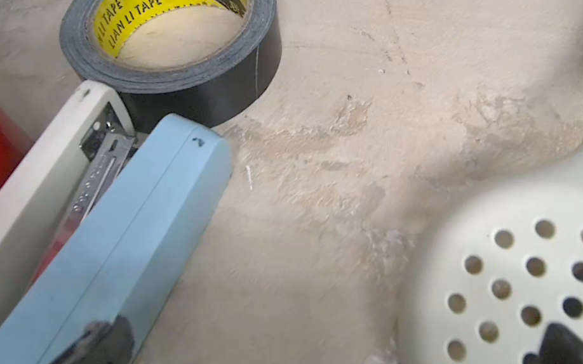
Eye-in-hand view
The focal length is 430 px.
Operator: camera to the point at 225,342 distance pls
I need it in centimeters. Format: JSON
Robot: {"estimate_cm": 16.5}
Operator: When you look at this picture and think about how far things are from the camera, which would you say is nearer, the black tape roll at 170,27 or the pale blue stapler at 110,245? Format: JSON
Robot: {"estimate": "pale blue stapler"}
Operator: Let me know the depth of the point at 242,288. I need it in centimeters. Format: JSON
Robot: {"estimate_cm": 17.2}
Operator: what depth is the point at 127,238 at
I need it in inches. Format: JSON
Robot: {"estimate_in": 5.8}
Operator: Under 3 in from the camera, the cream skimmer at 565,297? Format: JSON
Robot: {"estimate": false}
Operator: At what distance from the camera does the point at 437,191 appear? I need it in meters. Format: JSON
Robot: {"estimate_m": 0.181}
